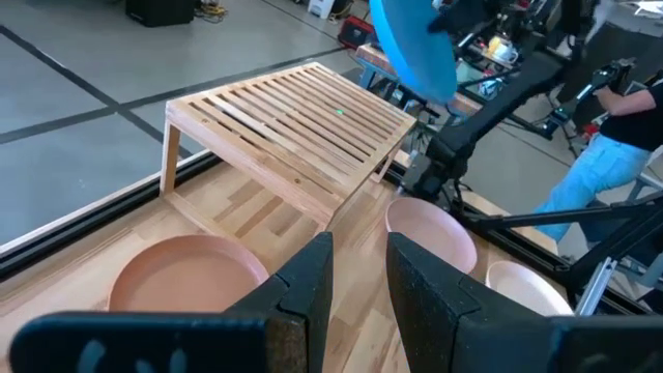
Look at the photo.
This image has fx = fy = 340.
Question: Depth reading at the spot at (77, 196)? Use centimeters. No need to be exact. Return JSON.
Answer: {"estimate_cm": 142}

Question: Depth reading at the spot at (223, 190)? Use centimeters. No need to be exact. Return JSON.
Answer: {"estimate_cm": 58}

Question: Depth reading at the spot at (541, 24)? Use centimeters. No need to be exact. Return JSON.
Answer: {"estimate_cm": 61}

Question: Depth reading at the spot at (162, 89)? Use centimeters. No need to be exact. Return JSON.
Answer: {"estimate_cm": 229}

